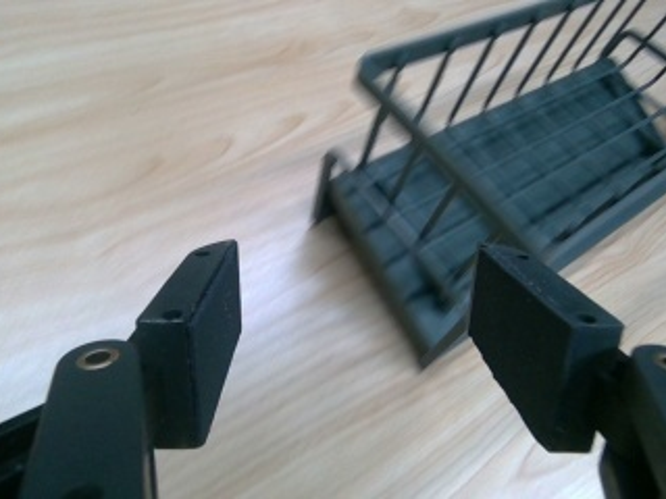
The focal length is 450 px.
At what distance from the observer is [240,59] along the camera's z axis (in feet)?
0.98

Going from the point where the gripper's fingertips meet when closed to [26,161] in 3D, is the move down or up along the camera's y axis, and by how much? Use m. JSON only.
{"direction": "up", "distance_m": 0.054}

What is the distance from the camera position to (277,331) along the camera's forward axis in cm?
21.1

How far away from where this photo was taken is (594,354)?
0.235ft

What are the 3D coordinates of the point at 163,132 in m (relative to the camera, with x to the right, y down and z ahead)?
(-0.098, -0.067, 0.254)

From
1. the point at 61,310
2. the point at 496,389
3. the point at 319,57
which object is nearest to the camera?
the point at 61,310

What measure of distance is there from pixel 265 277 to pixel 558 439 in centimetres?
16.4

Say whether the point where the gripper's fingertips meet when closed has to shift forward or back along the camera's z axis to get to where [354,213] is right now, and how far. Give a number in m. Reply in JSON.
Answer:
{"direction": "forward", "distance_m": 0.105}

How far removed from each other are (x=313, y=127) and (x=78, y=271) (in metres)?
0.15

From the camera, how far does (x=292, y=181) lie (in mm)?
254

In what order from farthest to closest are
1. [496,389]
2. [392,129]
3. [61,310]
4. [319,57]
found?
[319,57], [392,129], [496,389], [61,310]

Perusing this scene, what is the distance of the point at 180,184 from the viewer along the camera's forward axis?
23.9cm

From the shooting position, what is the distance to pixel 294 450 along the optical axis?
18.6cm

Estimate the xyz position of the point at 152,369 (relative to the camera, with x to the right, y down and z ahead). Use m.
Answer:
(-0.028, 0.019, 0.069)

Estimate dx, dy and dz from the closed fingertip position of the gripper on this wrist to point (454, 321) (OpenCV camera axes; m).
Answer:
(0.051, 0.025, 0.093)

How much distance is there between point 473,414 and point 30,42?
0.33 metres

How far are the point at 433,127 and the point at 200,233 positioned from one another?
16.6cm

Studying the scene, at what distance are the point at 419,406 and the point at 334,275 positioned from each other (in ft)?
0.24

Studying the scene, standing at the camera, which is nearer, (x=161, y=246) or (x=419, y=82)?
(x=161, y=246)

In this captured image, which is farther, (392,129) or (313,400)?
(392,129)

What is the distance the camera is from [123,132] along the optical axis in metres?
0.25

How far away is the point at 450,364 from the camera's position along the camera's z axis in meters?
0.22

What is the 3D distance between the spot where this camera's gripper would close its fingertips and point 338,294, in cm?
11.4

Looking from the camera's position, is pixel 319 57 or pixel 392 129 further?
pixel 319 57

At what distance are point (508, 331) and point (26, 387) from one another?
0.18m

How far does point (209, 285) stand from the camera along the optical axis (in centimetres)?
8.1

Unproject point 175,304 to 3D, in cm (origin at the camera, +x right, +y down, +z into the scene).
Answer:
(-2.6, 0.9, 7.3)
